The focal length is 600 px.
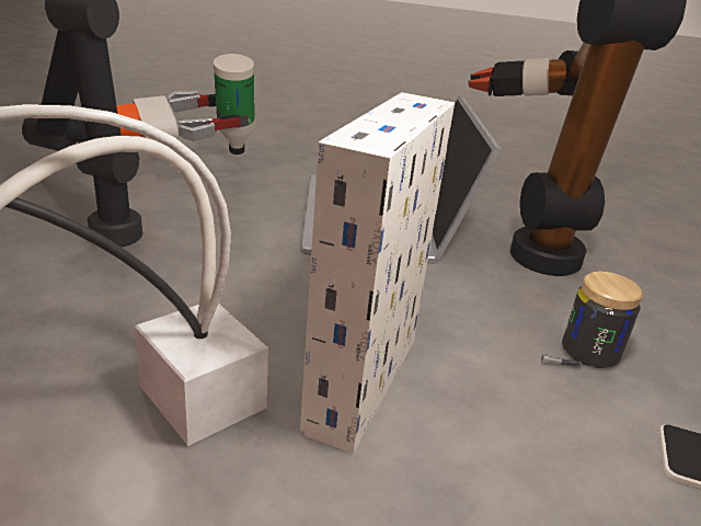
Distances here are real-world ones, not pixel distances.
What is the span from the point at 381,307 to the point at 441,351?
0.225 metres

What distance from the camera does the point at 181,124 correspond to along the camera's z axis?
1.047m

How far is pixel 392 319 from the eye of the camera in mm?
575

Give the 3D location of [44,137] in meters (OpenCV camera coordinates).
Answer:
(-0.490, -0.201, 0.979)

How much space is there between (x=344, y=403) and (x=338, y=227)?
0.566ft

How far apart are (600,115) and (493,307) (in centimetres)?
29.5

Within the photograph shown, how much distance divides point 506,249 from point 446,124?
1.463 feet

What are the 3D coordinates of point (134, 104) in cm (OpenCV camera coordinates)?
(-36.9, -27.0, 103.7)

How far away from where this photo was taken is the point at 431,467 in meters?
0.556

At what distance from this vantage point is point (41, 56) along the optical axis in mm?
1854

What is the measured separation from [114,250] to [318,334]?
178 mm

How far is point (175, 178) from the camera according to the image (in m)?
1.113

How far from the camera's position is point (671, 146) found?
5.397 feet

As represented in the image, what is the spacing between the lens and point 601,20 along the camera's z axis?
721 millimetres

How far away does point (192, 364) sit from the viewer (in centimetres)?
53.6

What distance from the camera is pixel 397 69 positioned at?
7.303ft

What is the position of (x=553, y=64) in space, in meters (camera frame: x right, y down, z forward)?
(0.417, -0.407, 1.210)
